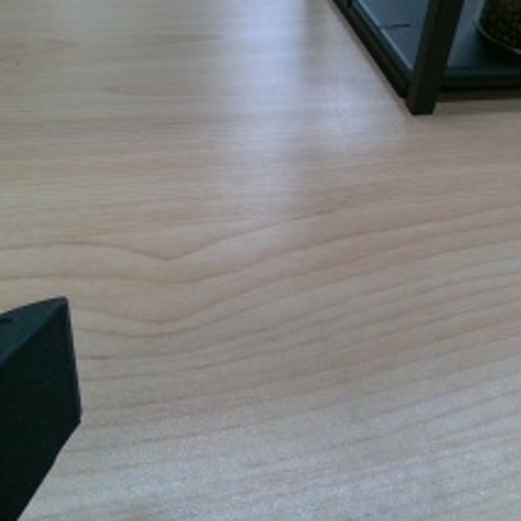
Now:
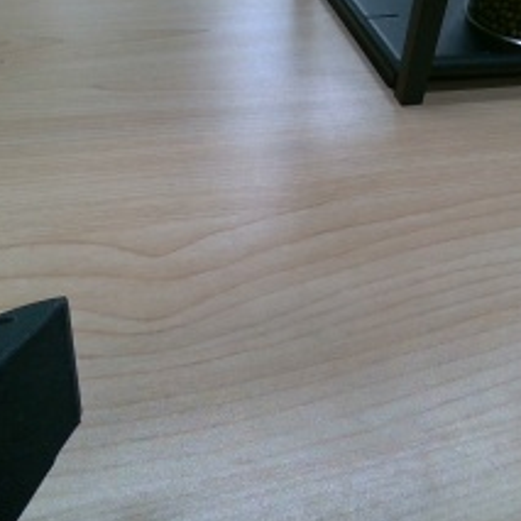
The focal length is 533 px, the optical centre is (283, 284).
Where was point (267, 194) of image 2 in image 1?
[279, 200]
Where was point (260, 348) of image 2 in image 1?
[271, 352]
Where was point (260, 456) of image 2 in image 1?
[270, 459]
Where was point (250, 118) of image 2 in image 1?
[262, 124]
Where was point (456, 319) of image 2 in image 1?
[465, 327]
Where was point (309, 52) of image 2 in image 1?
[321, 60]
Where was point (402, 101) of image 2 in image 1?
[413, 111]
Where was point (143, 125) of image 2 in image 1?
[156, 130]
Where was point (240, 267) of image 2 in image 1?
[252, 272]
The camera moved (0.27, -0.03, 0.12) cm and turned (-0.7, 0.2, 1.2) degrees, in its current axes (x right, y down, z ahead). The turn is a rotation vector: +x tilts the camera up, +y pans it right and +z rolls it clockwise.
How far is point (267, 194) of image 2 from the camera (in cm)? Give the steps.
In image 1: (279, 200)
Lens distortion: small
Without the rotation = (279, 200) rotated by (0.7, -0.2, -1.2) degrees = (275, 193)
Disparity in x = 275 - 267 = 8 px, too small to triangulate
Depth by eye ~ 18.5 cm
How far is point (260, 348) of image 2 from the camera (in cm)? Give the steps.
In image 1: (271, 352)
Lens distortion: small
Without the rotation = (271, 352) rotated by (0.7, -0.2, -1.2) degrees = (271, 346)
Disparity in x = 271 - 260 = 11 px
Pixels from centre = 271 - 283 = -12 px
Depth = (focal length * move right - pixels from centre * move ahead) / disparity = (533 * 0.27 - (-12) * 0.12) / 11 = (143.91 - (-1.44)) / 11 = 145.35 / 11 = 13.2 cm
